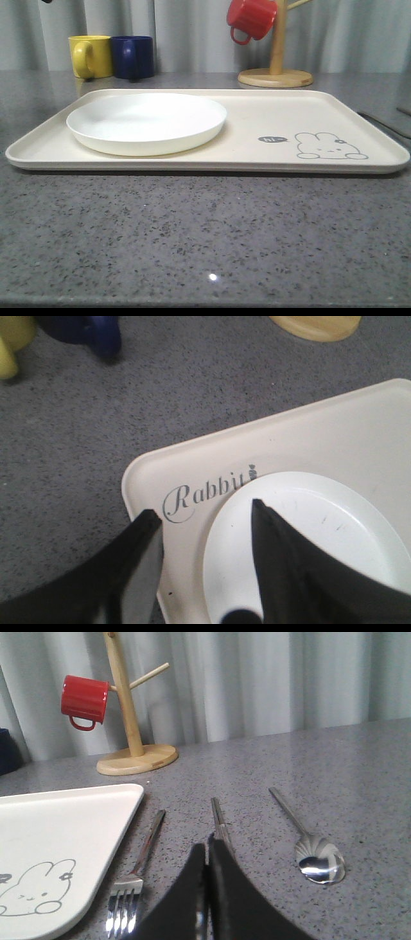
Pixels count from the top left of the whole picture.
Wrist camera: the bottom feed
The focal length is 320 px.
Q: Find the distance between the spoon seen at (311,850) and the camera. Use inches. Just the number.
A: 10.5
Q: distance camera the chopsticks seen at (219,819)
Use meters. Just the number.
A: 0.349
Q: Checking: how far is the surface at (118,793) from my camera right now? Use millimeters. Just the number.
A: 445
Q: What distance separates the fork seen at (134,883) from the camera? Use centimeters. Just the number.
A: 24.7
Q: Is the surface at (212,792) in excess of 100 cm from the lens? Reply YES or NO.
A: NO
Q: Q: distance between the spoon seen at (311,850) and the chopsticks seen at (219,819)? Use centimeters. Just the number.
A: 11.1
